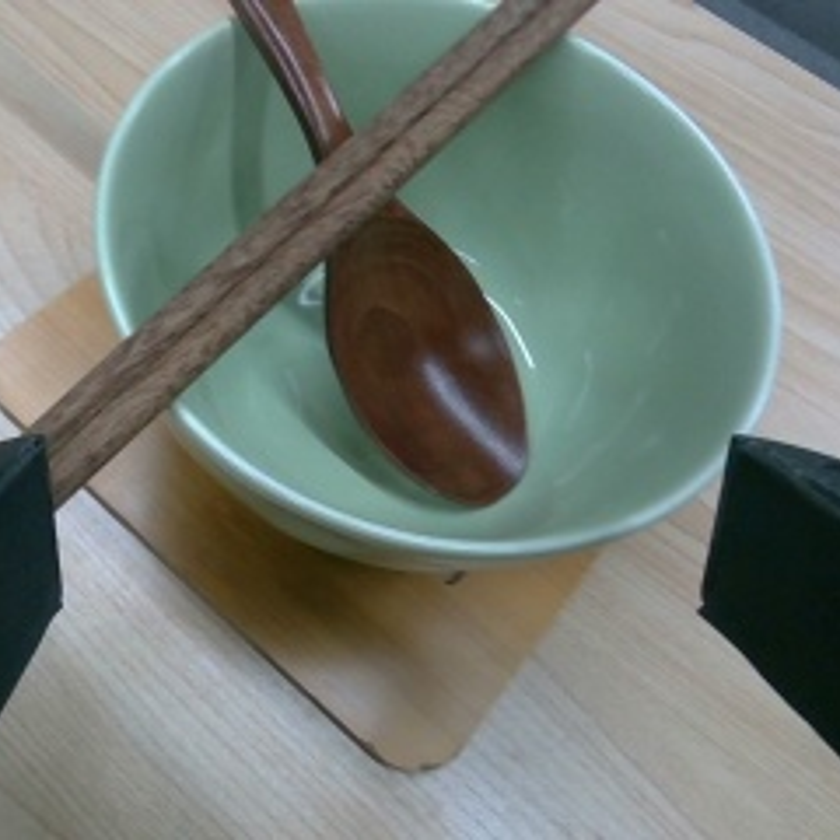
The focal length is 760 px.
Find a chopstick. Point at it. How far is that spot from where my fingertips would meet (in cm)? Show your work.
Where the fingertips would meet: at (372, 463), depth ≈ 11.2 cm
Chopstick: at (131, 386), depth ≈ 10.7 cm
Ahead = object depth - fingertip depth = 10.7 - 11.2 = -0.5 cm
Right of the fingertips ≈ -3.4 cm
Down from the fingertips ≈ -1.1 cm
Total distance = sqrt(ahead^2 + right^2 + down^2) = sqrt((-0.5)^2 + (-3.4)^2 + (-1.1)^2) = 3.6 cm
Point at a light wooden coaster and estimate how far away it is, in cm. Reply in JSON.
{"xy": [400, 645], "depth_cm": 16.5}
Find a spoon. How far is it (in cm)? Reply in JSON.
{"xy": [421, 355], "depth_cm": 16.0}
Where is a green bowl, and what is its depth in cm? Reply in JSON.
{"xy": [579, 194], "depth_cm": 17.2}
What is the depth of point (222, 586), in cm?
16.6
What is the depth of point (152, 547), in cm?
16.9
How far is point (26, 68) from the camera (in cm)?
22.6
